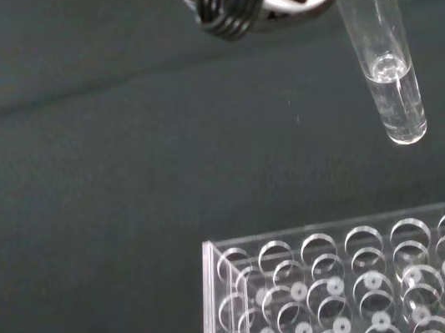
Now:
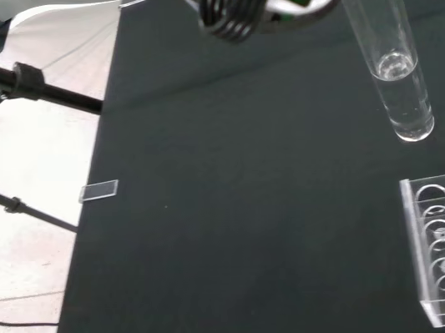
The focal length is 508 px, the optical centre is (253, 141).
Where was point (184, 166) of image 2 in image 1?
out of view
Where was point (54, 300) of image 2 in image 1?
out of view
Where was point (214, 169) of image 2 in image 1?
[28, 215]
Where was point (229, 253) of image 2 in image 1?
[31, 319]
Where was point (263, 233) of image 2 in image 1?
[73, 294]
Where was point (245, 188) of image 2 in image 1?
[60, 238]
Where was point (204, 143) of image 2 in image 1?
[20, 181]
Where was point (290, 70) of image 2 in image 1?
[127, 99]
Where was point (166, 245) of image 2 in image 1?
out of view
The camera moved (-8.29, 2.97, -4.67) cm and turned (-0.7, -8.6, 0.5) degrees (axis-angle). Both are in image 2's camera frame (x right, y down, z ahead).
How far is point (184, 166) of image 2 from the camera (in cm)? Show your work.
Same point in image 1: out of view, so can't triangulate
Depth: about 51.9 cm
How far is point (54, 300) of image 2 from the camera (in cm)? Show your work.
Same point in image 1: out of view, so can't triangulate
Depth: about 127.3 cm
